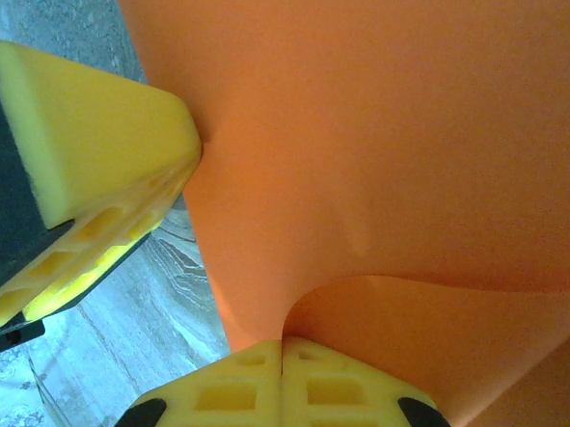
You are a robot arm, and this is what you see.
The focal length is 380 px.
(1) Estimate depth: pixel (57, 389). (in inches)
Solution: Close to 16.4in.
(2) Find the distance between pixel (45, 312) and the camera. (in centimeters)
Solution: Estimated at 10.0cm.
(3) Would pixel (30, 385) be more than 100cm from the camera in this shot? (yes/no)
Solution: No
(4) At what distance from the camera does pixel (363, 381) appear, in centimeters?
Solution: Depth: 6.9cm.
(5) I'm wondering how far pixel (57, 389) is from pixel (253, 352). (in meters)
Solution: Close to 0.452m.
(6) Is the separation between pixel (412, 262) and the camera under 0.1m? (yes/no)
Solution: Yes
